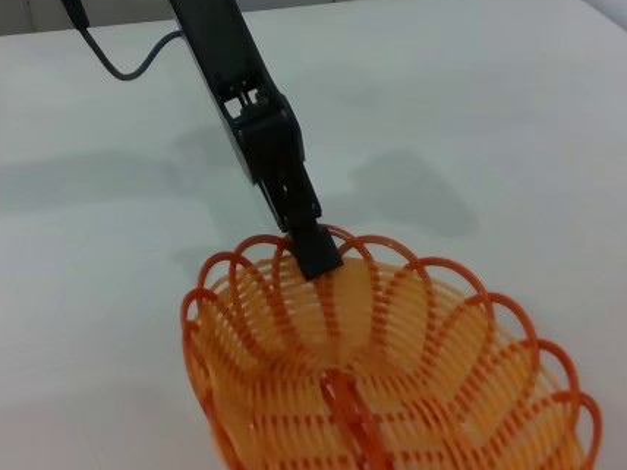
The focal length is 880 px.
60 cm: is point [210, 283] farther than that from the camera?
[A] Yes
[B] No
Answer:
B
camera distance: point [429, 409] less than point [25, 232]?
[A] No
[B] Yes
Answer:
B
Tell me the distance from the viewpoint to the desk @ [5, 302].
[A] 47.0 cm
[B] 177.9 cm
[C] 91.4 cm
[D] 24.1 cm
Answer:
A
